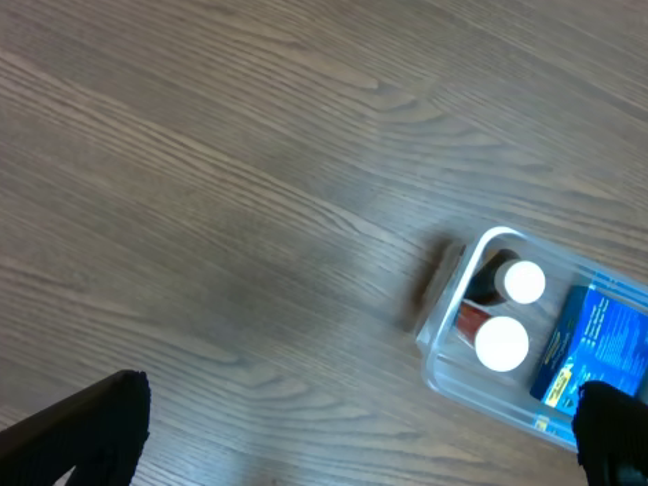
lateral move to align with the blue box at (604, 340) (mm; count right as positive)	216
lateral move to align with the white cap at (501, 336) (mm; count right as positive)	88
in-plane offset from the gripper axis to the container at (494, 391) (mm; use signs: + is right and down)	126, 241
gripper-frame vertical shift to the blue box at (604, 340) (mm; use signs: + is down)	182
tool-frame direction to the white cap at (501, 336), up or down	down
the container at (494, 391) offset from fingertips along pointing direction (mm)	243
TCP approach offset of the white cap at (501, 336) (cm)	15
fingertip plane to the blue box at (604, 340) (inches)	10
